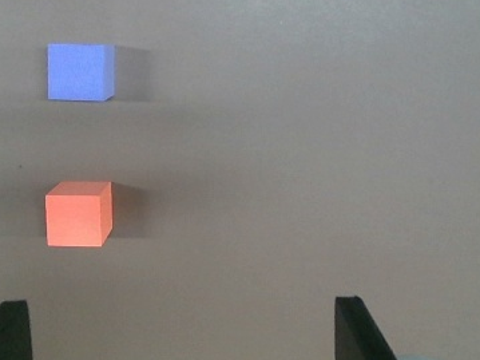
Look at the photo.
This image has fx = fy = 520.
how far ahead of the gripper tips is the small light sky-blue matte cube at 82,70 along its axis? 402mm
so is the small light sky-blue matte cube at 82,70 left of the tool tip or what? yes
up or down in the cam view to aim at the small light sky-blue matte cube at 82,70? up
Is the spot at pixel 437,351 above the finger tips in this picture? no
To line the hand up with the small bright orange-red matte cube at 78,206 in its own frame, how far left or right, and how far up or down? left: 142mm, down: 87mm
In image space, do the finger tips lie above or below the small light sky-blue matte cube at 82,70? below
